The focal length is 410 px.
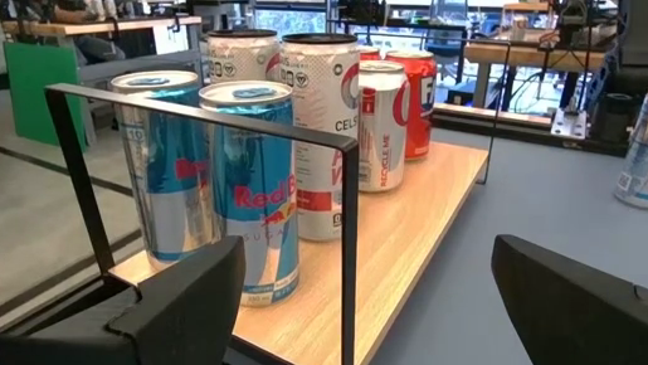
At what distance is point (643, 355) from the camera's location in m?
0.060

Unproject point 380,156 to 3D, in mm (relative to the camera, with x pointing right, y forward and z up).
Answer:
(54, 390, 25)

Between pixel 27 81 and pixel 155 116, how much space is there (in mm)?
3873

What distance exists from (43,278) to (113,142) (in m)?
1.732

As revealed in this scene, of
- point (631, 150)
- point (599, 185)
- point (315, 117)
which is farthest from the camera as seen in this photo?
point (599, 185)

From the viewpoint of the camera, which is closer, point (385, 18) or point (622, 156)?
point (622, 156)

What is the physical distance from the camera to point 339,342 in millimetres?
236

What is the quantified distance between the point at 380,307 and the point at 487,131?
1.856 ft

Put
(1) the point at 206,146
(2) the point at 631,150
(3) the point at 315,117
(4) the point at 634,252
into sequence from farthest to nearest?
(2) the point at 631,150
(4) the point at 634,252
(3) the point at 315,117
(1) the point at 206,146

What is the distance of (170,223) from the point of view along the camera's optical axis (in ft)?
0.901

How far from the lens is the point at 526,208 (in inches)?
19.16

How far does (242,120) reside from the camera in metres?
0.174

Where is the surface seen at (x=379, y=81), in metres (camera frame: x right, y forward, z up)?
(0.050, 0.366, 0.091)

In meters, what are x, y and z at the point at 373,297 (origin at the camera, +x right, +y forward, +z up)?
(0.033, 0.272, -0.077)

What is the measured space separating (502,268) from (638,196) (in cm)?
50.5

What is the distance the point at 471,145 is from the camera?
2.250 feet

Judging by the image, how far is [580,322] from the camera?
7.3cm

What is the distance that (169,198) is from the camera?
0.266 meters

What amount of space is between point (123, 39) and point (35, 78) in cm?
77.7

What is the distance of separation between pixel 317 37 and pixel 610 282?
0.255 m

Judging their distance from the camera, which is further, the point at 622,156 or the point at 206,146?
the point at 622,156

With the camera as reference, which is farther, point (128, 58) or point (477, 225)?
point (128, 58)

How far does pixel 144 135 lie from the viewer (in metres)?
0.246
